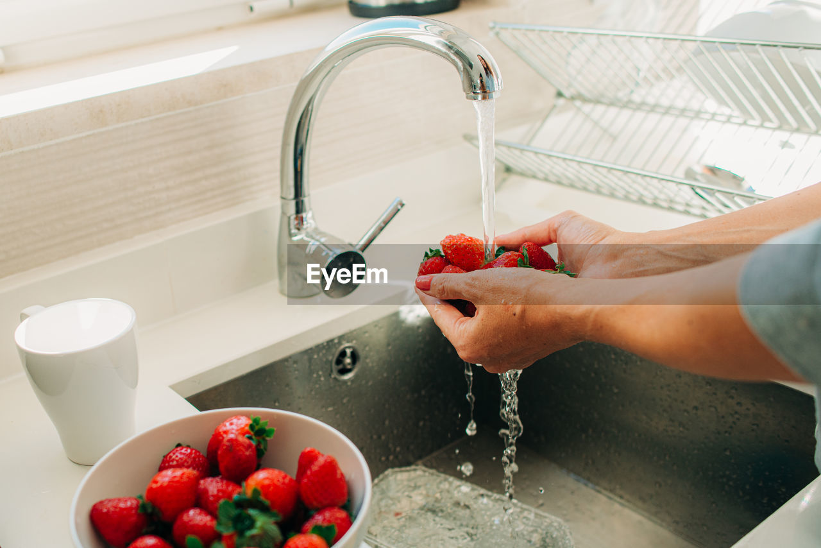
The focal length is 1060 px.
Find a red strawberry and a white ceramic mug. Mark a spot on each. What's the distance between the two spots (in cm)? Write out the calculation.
Red strawberry: pixel (172, 491), depth ≈ 63.5 cm
White ceramic mug: pixel (83, 371), depth ≈ 71.0 cm
Gap across the image ≈ 10.0 cm
Depth gap = 71.0 − 63.5 = 7.5 cm
Distance = √(gap across the image² + depth gap²) = √(10.0² + 7.5²) = 12.5 cm
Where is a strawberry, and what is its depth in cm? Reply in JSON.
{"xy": [240, 430], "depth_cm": 67.5}
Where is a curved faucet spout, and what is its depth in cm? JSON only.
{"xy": [320, 81], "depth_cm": 86.3}
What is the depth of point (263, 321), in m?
0.954
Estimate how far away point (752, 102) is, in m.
1.003
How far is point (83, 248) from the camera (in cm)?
90.4
